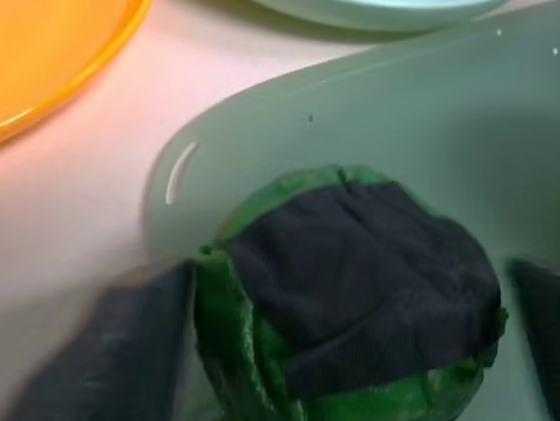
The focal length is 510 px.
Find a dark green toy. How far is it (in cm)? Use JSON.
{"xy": [350, 316], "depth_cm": 7.8}
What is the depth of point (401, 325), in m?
0.077
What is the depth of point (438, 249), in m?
0.087
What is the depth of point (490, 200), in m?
0.160
